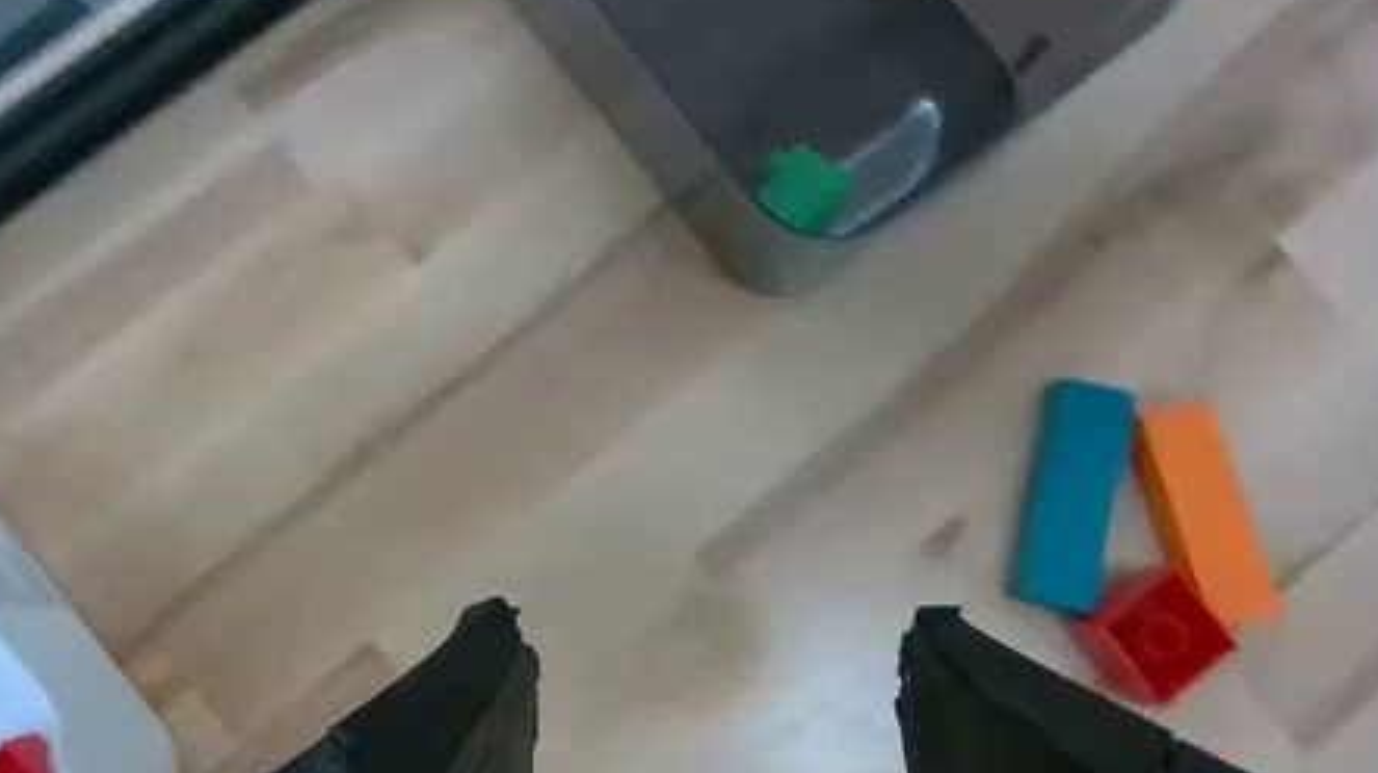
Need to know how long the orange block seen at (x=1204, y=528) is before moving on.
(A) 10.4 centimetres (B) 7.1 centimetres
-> (B)
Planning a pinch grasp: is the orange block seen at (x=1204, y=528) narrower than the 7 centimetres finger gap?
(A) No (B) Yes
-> (B)
